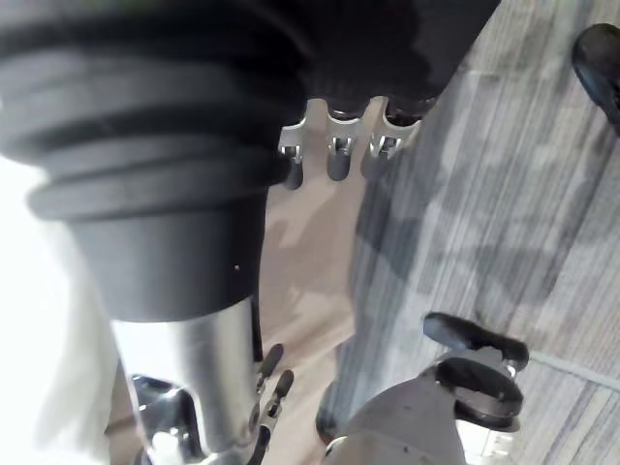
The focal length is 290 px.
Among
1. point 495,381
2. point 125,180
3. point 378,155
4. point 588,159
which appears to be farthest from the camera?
point 588,159

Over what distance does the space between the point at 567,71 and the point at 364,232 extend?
0.447 m

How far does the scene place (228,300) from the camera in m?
0.064

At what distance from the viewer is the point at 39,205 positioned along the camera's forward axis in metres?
0.052

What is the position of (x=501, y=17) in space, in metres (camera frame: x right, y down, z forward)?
(0.368, -0.418, 0.534)

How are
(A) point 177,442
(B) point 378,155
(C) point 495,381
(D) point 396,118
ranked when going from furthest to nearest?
(C) point 495,381
(B) point 378,155
(D) point 396,118
(A) point 177,442

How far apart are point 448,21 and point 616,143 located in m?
0.647

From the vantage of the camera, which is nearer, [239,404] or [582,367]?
[239,404]

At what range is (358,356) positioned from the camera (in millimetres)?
675

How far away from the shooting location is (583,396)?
49.2cm

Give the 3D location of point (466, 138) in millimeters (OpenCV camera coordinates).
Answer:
(316, -203, 565)

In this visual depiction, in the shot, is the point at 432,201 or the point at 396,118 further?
the point at 432,201

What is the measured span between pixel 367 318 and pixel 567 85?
22.19 inches

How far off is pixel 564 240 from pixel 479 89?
0.316 metres

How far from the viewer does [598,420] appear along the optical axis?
482mm

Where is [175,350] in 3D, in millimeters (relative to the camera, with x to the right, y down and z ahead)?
(-27, 23, 63)

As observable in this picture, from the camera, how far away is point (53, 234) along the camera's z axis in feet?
0.528

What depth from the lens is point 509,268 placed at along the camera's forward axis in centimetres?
54.0

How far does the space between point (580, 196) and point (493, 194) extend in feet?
0.421

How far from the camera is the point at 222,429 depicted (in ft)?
0.248

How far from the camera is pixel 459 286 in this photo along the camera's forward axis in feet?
1.890

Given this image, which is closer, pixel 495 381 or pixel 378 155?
pixel 378 155
